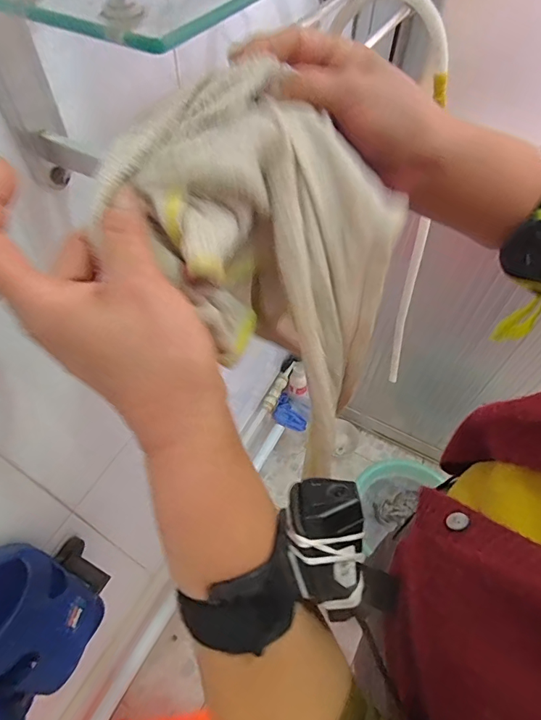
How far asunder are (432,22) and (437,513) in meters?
0.550

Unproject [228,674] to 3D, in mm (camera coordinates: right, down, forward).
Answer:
(-21, 155, 211)

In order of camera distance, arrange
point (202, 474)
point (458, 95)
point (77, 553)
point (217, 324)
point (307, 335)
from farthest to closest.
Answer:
1. point (458, 95)
2. point (77, 553)
3. point (307, 335)
4. point (217, 324)
5. point (202, 474)

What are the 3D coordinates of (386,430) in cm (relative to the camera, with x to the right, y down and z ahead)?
(37.8, 23.0, 138.7)

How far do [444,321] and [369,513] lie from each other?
27.80 inches

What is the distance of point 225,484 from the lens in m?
0.186

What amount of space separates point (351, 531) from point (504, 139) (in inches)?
9.75

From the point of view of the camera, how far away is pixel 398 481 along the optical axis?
1.280 meters

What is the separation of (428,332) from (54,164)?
1.417 metres

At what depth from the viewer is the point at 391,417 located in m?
1.378

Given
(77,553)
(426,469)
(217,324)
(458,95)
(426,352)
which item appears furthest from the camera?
(426,352)

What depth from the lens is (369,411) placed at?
1.387m

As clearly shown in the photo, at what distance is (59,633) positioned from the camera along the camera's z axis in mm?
421

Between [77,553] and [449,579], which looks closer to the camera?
[449,579]

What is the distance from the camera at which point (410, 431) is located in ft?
4.459

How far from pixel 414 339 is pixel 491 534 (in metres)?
1.395

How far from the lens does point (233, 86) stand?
226 millimetres

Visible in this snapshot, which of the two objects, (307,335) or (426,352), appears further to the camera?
(426,352)

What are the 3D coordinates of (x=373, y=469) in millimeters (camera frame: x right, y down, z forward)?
(309, 328, 1276)

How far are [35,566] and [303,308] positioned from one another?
36.5cm

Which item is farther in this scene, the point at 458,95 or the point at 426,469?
the point at 426,469

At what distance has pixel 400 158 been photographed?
0.819 ft

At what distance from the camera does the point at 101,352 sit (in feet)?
0.559
